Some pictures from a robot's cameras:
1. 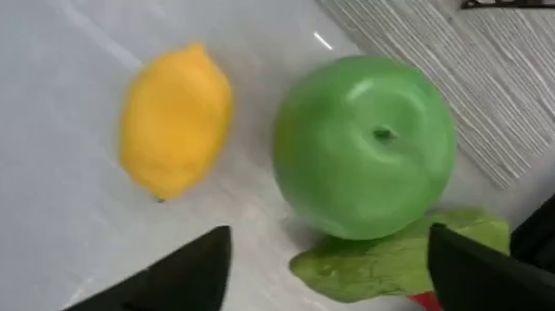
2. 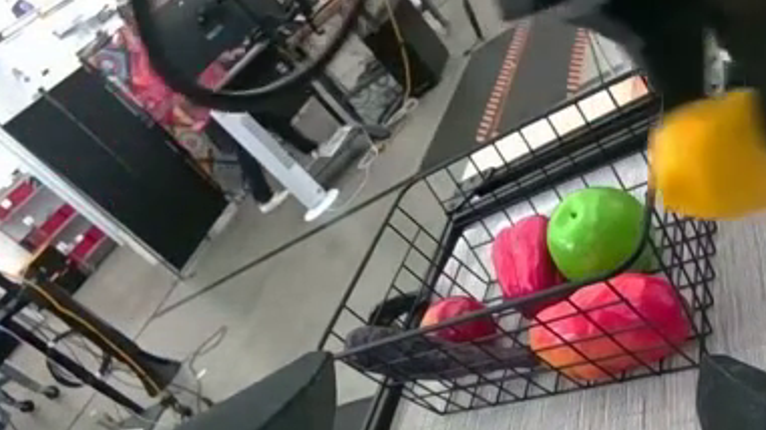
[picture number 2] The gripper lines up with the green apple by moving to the right.
